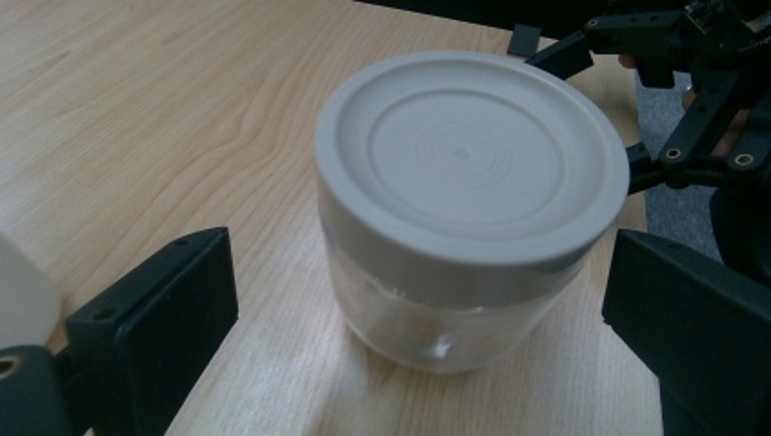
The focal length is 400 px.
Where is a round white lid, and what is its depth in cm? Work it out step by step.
Pixel: (471, 157)
Edge pixels: (317, 158), (624, 158)
Size in pixels = 624 − 317 = 307 px
Actual size ≈ 7.6 cm
Depth = focal length × actual size ÷ size in pixels = 400 × 7.6 ÷ 307 = 9.9 cm
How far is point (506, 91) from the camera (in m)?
0.12
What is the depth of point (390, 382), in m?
0.15
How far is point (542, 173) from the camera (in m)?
0.10
